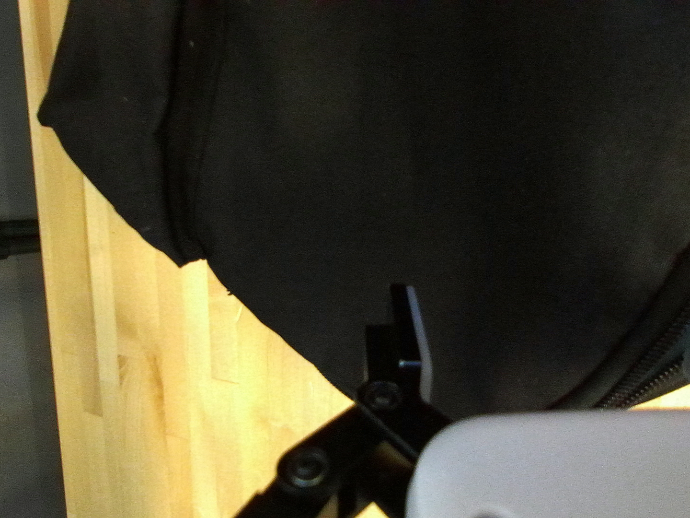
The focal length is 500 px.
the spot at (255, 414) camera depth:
39.7 cm
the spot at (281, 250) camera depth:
25.9 cm
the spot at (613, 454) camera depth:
7.3 cm
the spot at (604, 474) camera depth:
7.0 cm
